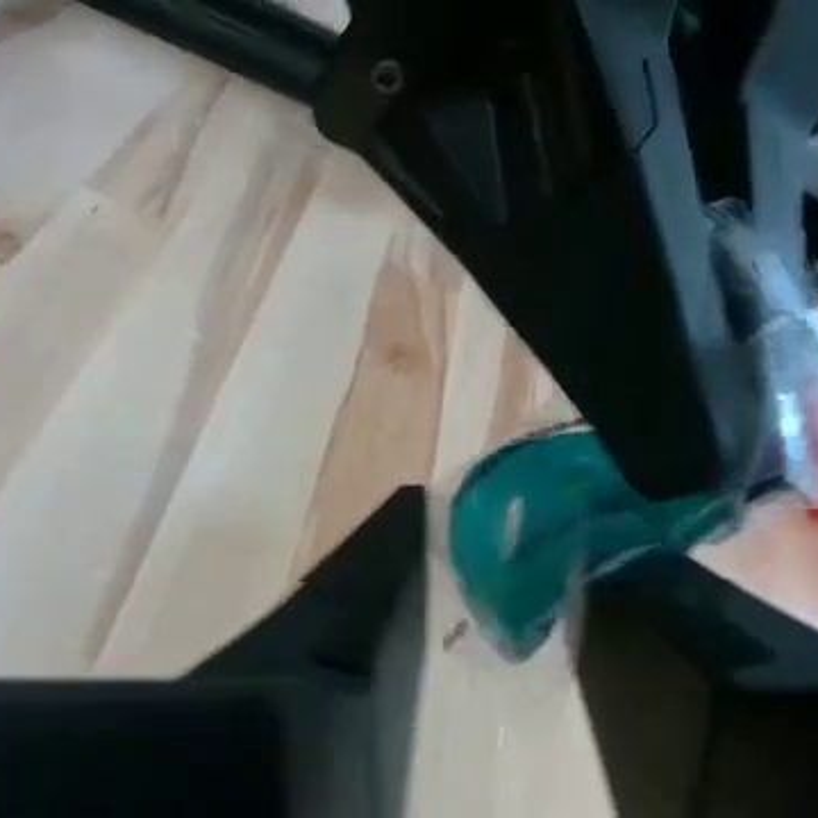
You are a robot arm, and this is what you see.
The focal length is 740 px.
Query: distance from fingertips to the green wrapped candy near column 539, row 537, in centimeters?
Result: 1.5 centimeters
